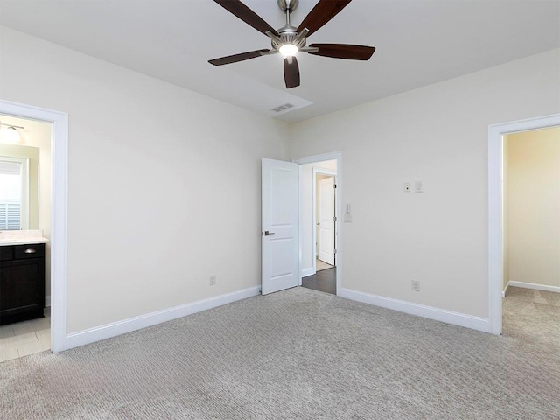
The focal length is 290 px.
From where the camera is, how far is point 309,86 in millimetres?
3393

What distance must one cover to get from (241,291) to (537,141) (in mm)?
5030

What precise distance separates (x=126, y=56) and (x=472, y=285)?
419 centimetres

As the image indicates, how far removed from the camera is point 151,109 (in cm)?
322

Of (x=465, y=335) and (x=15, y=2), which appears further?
(x=465, y=335)

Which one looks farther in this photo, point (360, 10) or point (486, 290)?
point (486, 290)

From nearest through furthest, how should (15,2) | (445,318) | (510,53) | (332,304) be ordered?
(15,2), (510,53), (445,318), (332,304)

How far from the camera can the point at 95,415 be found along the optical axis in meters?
1.80

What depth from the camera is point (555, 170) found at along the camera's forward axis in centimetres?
433

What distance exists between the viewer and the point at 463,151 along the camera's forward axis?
3.15 m

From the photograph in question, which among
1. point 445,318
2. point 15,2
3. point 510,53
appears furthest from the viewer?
point 445,318

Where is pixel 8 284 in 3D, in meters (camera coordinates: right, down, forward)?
(-2.96, 0.81, 3.18)

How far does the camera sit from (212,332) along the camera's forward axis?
3.00m

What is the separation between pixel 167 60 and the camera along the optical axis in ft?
9.36

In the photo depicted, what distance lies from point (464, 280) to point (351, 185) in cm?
176

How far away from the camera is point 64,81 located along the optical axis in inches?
104

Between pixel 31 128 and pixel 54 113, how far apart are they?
1.81 metres

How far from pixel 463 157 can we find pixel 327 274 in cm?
324

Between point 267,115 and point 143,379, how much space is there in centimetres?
364

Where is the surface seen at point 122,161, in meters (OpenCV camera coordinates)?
(-1.61, -0.50, 3.00)

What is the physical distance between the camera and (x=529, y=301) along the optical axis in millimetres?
3918

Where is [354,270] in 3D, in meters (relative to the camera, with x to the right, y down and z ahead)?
(1.04, 0.85, 4.06)

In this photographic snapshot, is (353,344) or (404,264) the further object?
(404,264)
